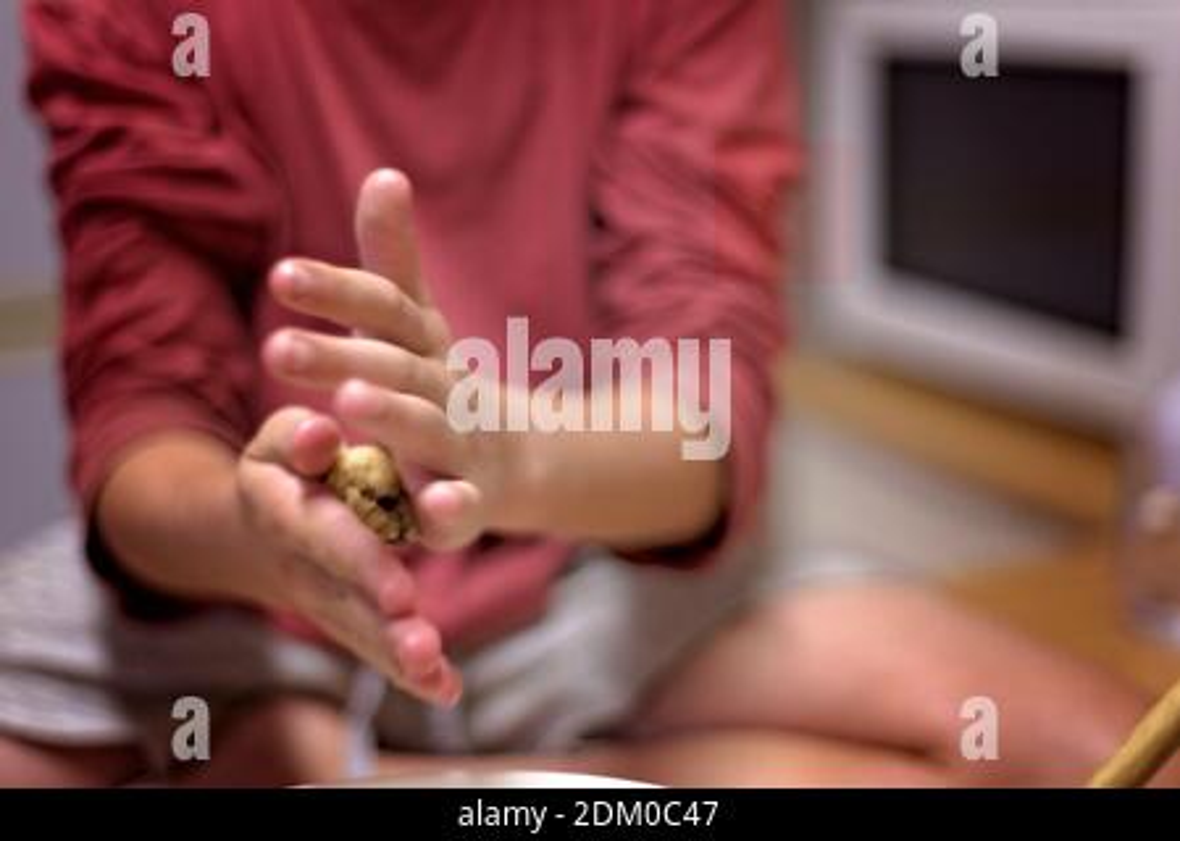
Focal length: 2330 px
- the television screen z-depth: 204 centimetres.
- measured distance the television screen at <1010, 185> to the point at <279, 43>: 79 centimetres.
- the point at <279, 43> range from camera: 149 centimetres.
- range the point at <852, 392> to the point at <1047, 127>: 32 centimetres.
